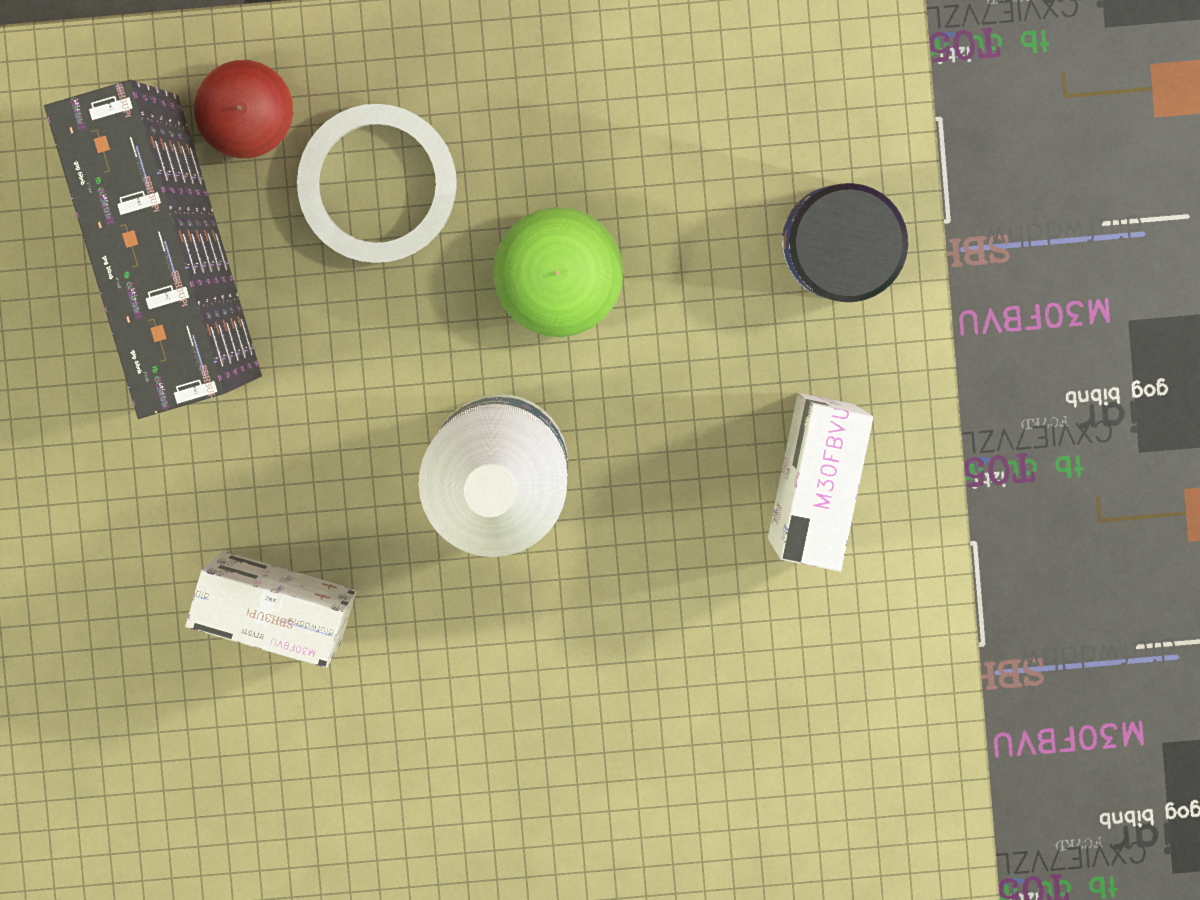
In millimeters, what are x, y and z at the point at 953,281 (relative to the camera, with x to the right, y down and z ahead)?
(287, -137, 3554)

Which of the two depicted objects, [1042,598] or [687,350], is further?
[1042,598]

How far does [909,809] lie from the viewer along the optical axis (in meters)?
2.843

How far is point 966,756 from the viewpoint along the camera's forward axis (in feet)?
9.322

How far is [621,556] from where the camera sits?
283.4 cm

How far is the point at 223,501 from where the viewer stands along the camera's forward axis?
283.1 centimetres

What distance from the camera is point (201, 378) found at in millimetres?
2528

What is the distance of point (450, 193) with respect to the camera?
9.178ft

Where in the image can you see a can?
[845,242]

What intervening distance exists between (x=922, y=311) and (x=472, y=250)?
11.54 inches

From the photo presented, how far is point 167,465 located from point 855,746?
1.579 feet

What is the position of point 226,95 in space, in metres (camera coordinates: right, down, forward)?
(-0.236, -0.224, 2.761)

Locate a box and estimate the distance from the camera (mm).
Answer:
(271, 608), 2672 mm

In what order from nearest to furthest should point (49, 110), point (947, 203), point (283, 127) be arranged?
point (49, 110), point (283, 127), point (947, 203)

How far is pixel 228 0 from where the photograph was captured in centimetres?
354.0

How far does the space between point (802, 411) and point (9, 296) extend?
0.520 m

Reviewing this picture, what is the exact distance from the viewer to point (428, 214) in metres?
2.798

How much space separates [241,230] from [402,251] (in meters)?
0.108

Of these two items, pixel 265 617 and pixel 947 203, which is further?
pixel 947 203
